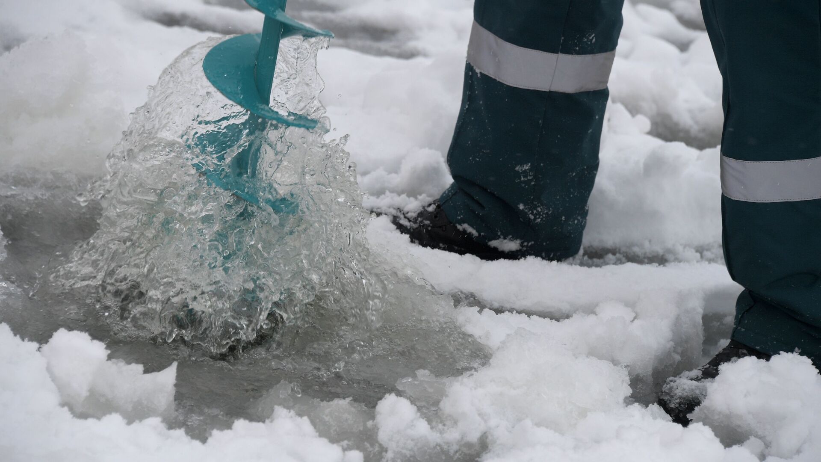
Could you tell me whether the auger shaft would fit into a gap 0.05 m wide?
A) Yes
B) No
A)
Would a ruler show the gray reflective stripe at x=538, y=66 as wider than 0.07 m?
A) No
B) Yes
A)
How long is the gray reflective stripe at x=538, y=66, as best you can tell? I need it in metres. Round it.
0.2 m
